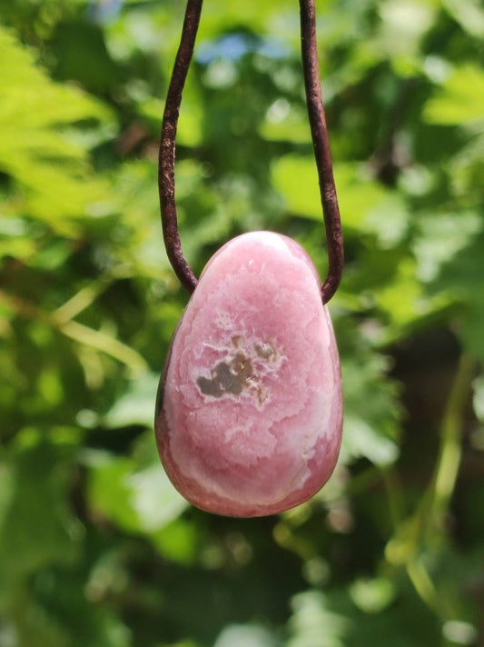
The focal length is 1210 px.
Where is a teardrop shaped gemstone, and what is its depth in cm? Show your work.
Pixel: (251, 382)
Endpoints: (240, 515), (264, 232)
Apparent size = sqrt((264 - 240)^2 + (515 - 232)^2) = 284 px
Real size ≈ 3.2 cm
Distance = focal length * real size / apparent size = 1210 * 3.2 / 284 = 13.6 cm
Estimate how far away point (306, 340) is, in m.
0.14
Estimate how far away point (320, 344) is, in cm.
13.8
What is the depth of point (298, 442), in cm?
13.6
